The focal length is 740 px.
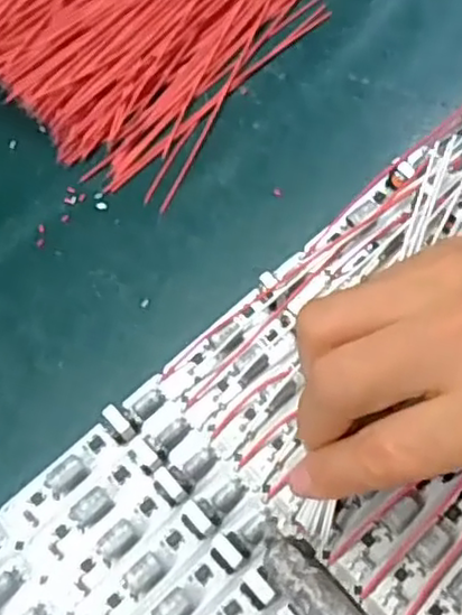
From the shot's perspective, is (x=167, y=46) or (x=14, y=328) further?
(x=167, y=46)

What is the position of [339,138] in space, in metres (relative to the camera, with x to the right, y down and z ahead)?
(0.048, -0.076, 0.323)

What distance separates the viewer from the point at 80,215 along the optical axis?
0.318m

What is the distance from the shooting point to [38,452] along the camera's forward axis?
27.9 cm

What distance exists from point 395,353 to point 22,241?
179 millimetres

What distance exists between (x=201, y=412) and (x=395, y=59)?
0.191 metres

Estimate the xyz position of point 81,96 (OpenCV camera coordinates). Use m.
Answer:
(-0.067, -0.095, 0.330)

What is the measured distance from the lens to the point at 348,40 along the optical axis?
34.5 centimetres

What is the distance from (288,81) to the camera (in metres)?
0.336

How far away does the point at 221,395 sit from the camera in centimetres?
27.9

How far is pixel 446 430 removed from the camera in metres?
0.195

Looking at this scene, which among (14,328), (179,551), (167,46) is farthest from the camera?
(167,46)

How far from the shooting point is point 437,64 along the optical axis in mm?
334

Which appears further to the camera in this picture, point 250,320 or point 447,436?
point 250,320

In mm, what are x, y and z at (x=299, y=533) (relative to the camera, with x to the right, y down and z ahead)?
(24, 76, 254)

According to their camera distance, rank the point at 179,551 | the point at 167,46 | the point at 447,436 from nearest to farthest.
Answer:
the point at 447,436, the point at 179,551, the point at 167,46

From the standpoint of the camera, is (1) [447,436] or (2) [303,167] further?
(2) [303,167]

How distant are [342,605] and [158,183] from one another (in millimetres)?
192

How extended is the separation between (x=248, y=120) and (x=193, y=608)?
0.201m

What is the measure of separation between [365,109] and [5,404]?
197 mm

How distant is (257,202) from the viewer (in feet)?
1.025

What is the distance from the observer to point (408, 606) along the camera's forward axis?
245 mm

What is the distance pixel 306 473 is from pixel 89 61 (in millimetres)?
209
